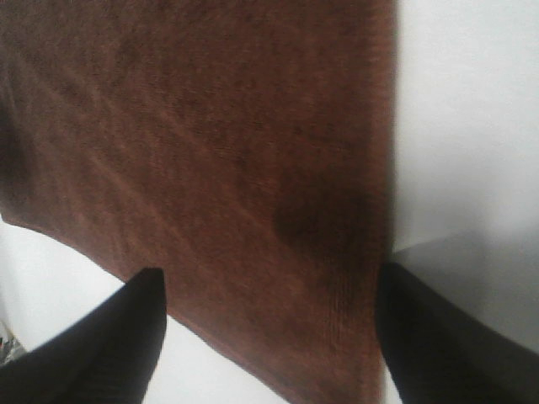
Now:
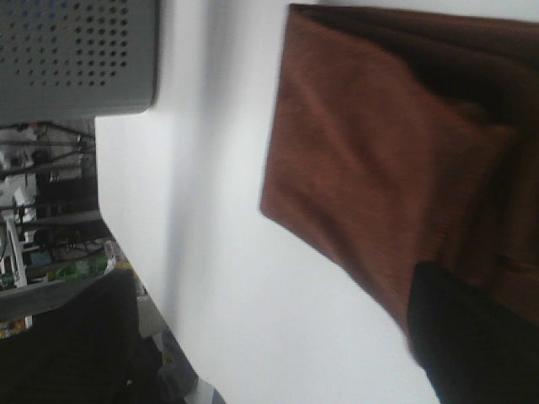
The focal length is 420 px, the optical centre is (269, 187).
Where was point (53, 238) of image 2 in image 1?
out of view
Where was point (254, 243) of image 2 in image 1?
out of view
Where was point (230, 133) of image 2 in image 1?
out of view
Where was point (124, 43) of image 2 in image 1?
out of view
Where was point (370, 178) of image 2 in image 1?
out of view
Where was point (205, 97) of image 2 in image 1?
out of view
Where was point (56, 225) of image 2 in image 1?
out of view
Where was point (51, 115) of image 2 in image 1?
out of view
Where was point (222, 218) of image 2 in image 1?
out of view
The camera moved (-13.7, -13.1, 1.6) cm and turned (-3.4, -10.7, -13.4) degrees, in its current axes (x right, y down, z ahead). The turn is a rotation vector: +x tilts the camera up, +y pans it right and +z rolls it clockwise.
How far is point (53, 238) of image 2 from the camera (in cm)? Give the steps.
Same point in image 1: out of view, so can't triangulate
Depth ~ 345.9 cm
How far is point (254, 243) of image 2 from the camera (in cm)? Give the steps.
Same point in image 1: out of view, so can't triangulate
Depth ~ 33.3 cm
